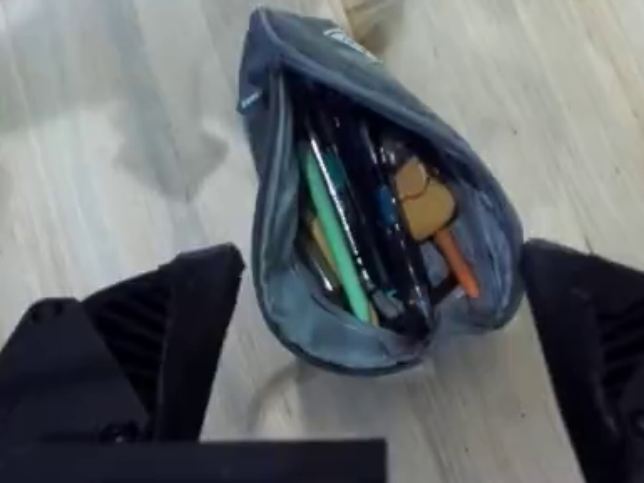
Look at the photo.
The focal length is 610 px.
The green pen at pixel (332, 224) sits 0.36 m from the camera.
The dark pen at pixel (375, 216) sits 0.36 m from the camera.
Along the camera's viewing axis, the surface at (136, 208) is 0.42 m out.
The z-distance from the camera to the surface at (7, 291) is 0.43 m.
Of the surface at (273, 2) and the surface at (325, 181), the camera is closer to the surface at (325, 181).
